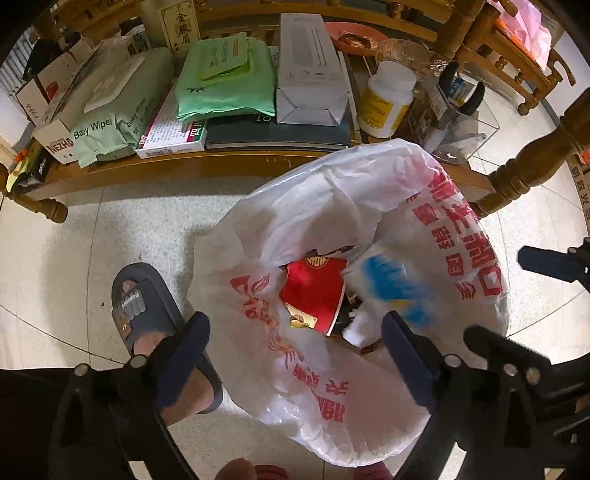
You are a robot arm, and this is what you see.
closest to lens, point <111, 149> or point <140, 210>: point <111, 149>
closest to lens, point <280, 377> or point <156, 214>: point <280, 377>
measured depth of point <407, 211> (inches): 8.8
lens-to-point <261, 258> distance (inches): 8.2
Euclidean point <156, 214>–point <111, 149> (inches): 8.2
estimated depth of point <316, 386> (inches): 7.7
